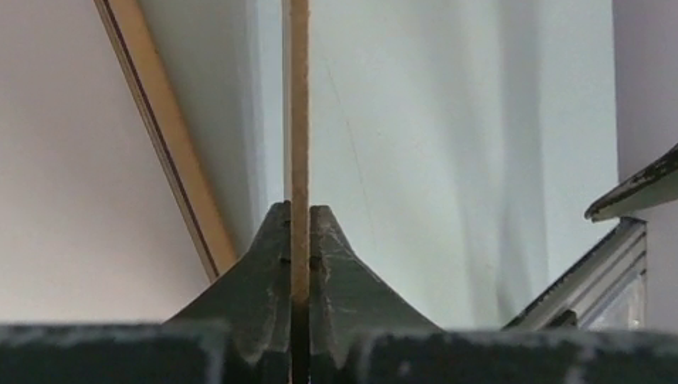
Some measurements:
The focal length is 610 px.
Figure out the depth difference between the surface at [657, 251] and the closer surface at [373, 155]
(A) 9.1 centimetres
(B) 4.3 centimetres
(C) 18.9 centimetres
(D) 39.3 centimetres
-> D
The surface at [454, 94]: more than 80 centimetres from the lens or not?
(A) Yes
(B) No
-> B
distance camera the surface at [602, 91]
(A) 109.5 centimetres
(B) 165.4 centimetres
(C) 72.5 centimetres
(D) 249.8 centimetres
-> C
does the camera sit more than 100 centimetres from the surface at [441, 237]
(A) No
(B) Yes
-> A
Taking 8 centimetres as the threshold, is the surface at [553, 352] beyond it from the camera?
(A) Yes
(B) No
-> B
